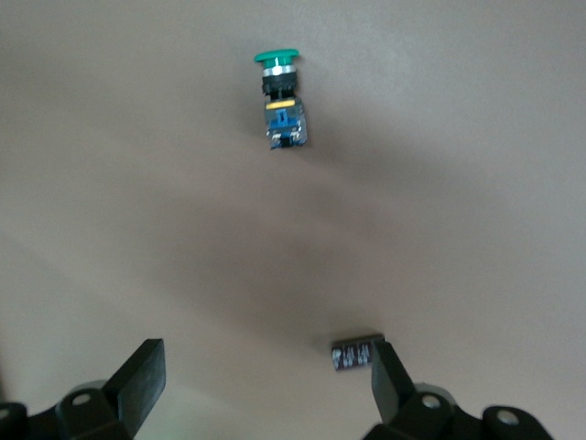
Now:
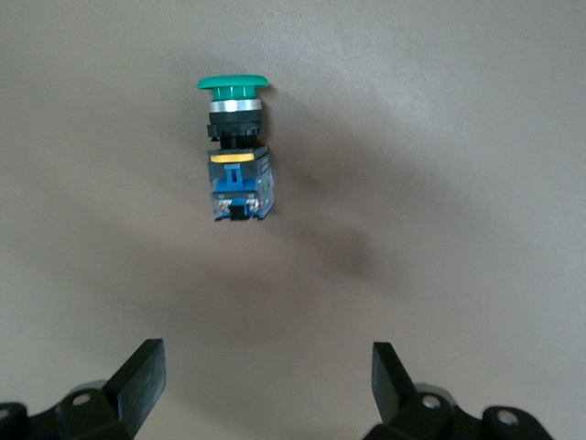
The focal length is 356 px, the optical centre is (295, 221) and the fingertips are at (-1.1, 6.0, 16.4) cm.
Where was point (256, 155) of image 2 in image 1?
[296, 101]
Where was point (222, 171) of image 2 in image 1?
[274, 115]
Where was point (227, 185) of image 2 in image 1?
[278, 124]
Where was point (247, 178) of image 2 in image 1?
[291, 117]
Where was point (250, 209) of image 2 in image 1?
[293, 139]
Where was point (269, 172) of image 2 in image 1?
[303, 116]
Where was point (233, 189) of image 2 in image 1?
[282, 125]
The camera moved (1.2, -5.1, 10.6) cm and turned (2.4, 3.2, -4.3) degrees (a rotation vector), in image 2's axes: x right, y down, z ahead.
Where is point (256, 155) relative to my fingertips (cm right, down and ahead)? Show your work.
Match in image 1: (296, 101)
Lens distortion: small
Without the rotation = (296, 101) rotated by (-2.4, -3.2, 4.3) degrees = (285, 117)
Parallax in y = 117 - 155 = -38 px
Pixels from centre = 117 - 221 = -104 px
Depth = (focal length * move down - pixels from centre * move ahead) / parallax = (356 * (-5.1) - (-104) * 10.6) / (-38) = (-1815.6 - (-1102.4)) / (-38) = -713.2 / (-38) = 18.8 cm
Right of the camera = (x - centre x) * depth / focal length = (256 - 295) * 18.8 / 356 = -2.1 cm
Down from the camera = (y - centre y) * depth / focal length = (155 - 221) * 18.8 / 356 = -3.5 cm
From the fingertips = (right, down, depth) - fingertips = (-2.1, -3.5, 18.8) - (-1.1, 6.0, 16.4) = (-1.0, -9.5, 2.4) cm
Between the fingers? no
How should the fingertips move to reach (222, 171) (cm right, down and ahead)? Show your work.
Match in image 1: (274, 115)
Lens distortion: small
Without the rotation = (274, 115) rotated by (-2.4, -3.2, 4.3) degrees = (262, 129)
Parallax in y = 129 - 171 = -42 px
Pixels from centre = 129 - 221 = -92 px
Depth = (focal length * move down - pixels from centre * move ahead) / parallax = (356 * (-5.1) - (-92) * 10.6) / (-42) = (-1815.6 - (-975.2)) / (-42) = -840.4 / (-42) = 20.0 cm
Right of the camera = (x - centre x) * depth / focal length = (222 - 295) * 20.0 / 356 = -4.1 cm
Down from the camera = (y - centre y) * depth / focal length = (171 - 221) * 20.0 / 356 = -2.8 cm
From the fingertips = (right, down, depth) - fingertips = (-4.1, -2.8, 20.0) - (-1.1, 6.0, 16.4) = (-3.0, -8.8, 3.6) cm
Between the fingers? no
